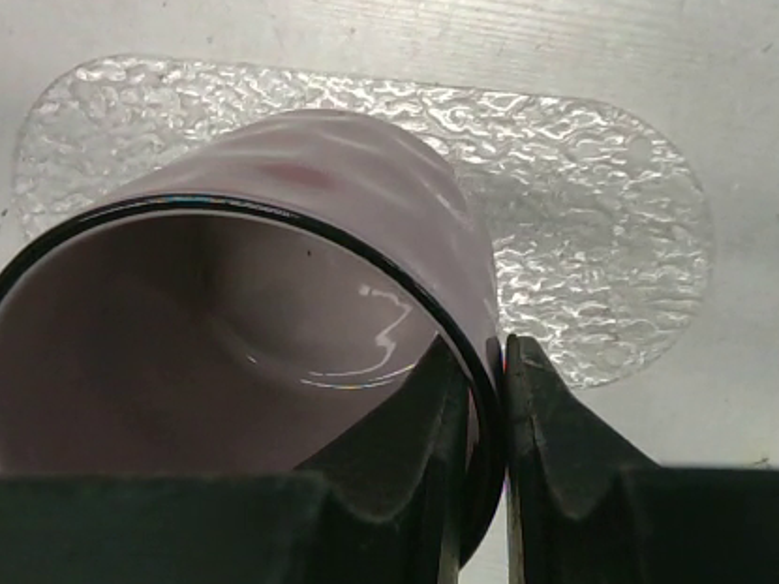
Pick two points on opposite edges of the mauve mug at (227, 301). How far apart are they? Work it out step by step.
Real size ≈ 8.0 cm
Endpoints: (6, 267), (497, 344)
Size in pixels = √((497 − 6)² + (344 − 267)²) = 497 px
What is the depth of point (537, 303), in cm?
30.1
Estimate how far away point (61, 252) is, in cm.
11.8
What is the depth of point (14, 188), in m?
0.318
